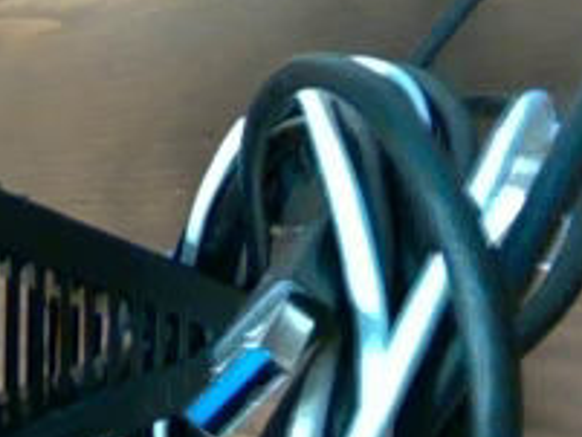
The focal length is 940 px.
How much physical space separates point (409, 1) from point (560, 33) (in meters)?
0.054

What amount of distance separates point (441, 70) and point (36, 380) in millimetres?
166

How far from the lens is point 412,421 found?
115 mm

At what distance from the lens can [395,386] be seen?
112 millimetres

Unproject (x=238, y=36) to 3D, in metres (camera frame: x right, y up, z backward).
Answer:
(-0.020, 0.066, -0.352)

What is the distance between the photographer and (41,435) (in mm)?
160

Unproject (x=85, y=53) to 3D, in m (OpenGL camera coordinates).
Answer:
(-0.092, 0.075, -0.421)

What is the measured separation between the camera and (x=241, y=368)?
127 mm

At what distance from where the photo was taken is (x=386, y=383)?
11.3cm

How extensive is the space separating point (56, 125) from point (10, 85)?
0.063 metres

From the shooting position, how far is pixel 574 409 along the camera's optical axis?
22.3cm

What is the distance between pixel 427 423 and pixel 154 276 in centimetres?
7.2

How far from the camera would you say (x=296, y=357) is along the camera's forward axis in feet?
0.398

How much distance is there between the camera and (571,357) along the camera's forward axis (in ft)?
0.747

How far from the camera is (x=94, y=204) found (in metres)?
0.370

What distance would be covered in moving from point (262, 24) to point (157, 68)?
53 mm

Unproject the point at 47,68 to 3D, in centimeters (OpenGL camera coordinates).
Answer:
(-11.5, 7.2, -43.9)

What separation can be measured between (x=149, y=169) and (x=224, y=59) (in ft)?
0.159
